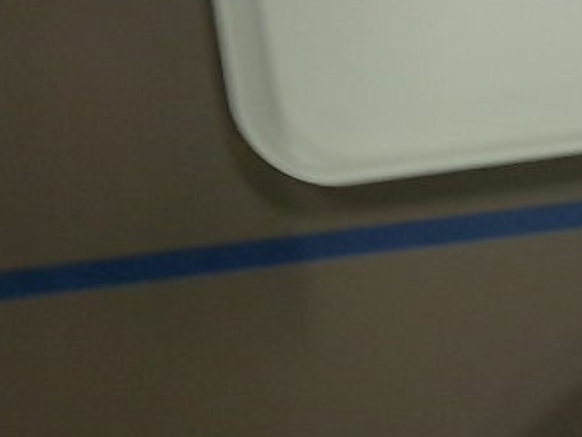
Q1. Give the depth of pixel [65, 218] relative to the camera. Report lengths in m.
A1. 0.296

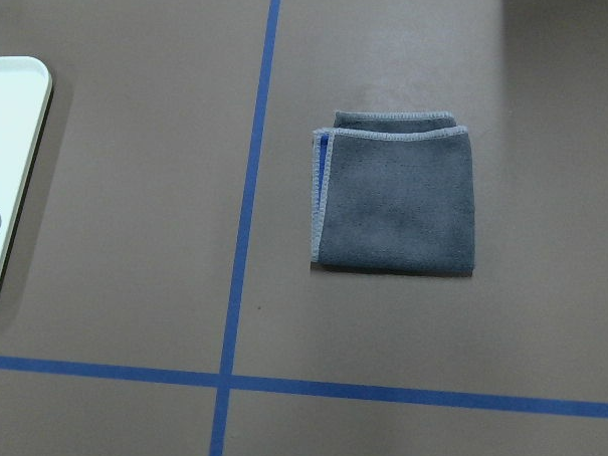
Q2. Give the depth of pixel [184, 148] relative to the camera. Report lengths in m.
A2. 0.416

